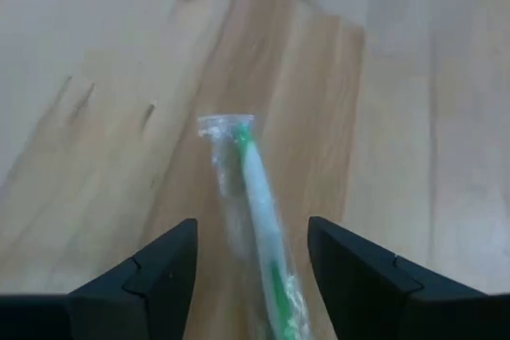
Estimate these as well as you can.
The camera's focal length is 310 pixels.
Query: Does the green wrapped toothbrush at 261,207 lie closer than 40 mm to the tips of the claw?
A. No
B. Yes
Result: B
